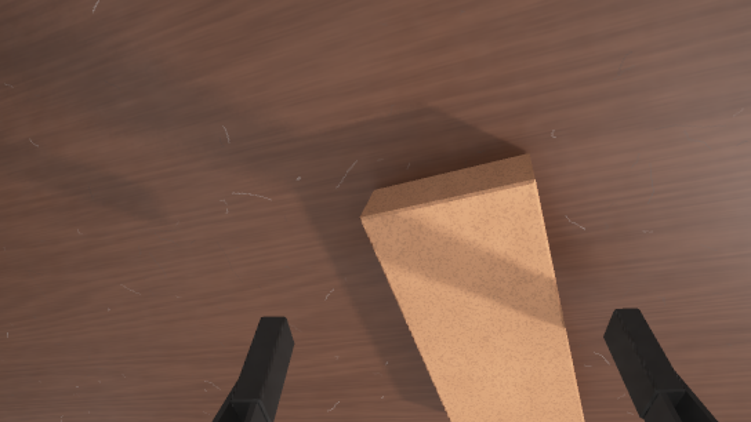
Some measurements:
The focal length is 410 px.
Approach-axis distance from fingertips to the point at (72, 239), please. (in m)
Around 0.052 m
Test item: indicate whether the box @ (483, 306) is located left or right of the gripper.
Right
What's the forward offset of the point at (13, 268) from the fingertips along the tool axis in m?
Around 0.056 m
